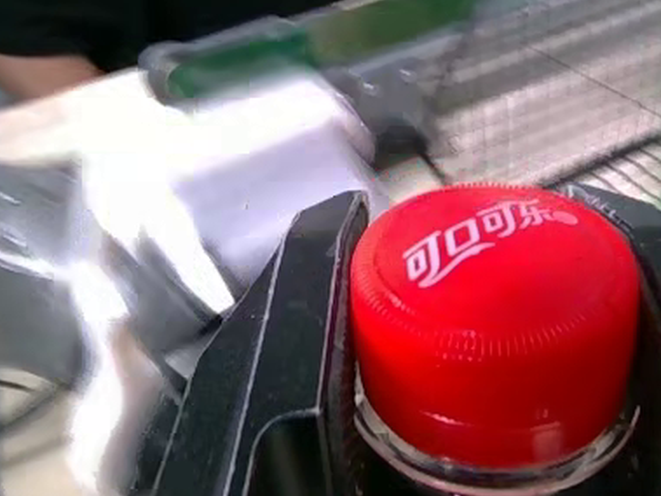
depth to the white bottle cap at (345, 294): Not visible.
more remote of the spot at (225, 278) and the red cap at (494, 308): The spot at (225, 278).
